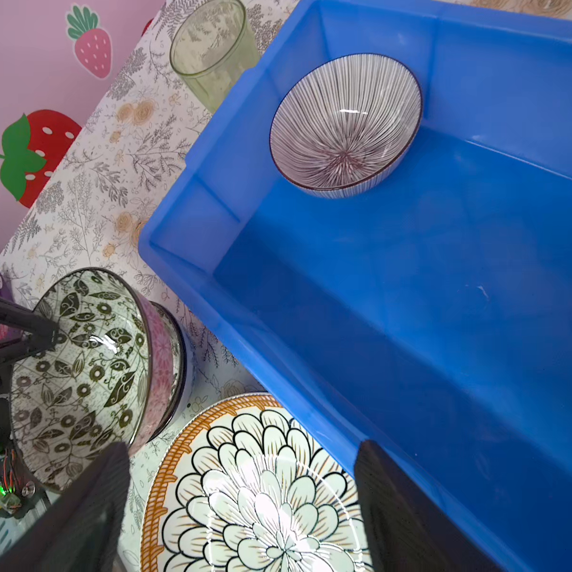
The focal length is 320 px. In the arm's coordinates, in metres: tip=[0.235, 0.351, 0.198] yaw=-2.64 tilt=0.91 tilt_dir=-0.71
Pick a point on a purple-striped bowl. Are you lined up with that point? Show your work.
Purple-striped bowl: pixel (344, 127)
Spot straight below the gripper: (307, 437)
Gap right in the picture ≈ 0.038 m
Gap up in the picture ≈ 0.234 m
Picture right, in the arm's axes = (cos(yaw), sin(yaw)) = (cos(-2.64), sin(-2.64)) = (-0.877, -0.481)
Picture up, in the arm's axes = (-sin(yaw), cos(yaw)) = (0.481, -0.877)
Move = gap right · picture right + gap up · picture up = 0.038 · (-0.877, -0.481) + 0.234 · (0.481, -0.877) = (0.079, -0.223) m
Target = tip + move = (0.235, 0.351) + (0.079, -0.223) = (0.314, 0.128) m
Length of the move = √(0.079² + (-0.223)²) = 0.237 m
Lined up (within 0.02 m)? 0.237 ≥ 0.02, so no
